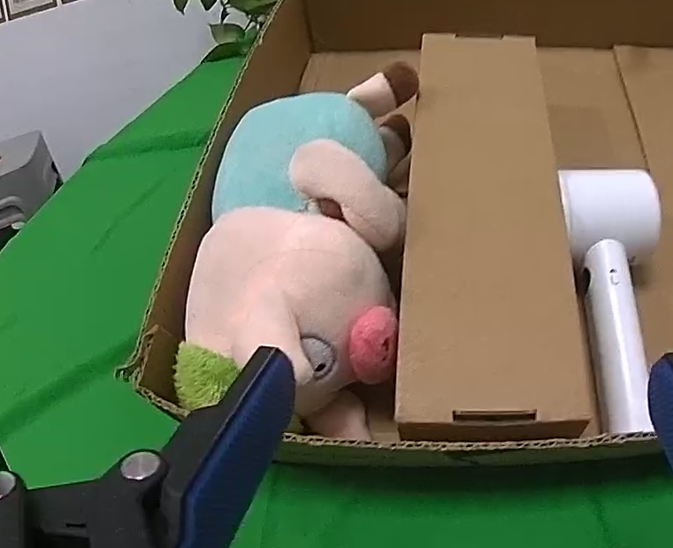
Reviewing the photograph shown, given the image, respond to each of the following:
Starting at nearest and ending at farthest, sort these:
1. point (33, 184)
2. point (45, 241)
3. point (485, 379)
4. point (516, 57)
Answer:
point (485, 379) < point (516, 57) < point (45, 241) < point (33, 184)

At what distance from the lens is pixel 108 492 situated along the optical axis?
0.08 m

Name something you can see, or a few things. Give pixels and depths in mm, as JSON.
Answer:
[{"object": "white hair dryer", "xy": [613, 266], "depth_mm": 243}, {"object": "long brown box", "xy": [489, 249], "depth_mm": 233}, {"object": "plush pig", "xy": [290, 275], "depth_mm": 214}]

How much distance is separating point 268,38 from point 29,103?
1.54 meters

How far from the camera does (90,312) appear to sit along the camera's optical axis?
0.39m

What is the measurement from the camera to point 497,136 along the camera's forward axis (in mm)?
269

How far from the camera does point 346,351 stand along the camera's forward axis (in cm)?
22.2

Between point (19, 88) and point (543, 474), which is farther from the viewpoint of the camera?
point (19, 88)

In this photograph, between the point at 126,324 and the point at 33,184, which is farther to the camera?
the point at 33,184

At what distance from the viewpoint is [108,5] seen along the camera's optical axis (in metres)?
1.24

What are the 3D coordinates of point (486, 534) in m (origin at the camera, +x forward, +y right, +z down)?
(0.219, 0.061, 0.120)

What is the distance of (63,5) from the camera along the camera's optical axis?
1.26 m

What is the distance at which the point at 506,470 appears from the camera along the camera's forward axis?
24.1cm

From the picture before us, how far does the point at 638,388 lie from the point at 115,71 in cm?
150.7

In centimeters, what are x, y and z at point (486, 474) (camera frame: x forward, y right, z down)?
(24.1, 6.7, 9.8)

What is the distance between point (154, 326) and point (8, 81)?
5.576ft

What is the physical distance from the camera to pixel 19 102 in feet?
4.93

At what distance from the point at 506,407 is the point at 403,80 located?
0.600 feet
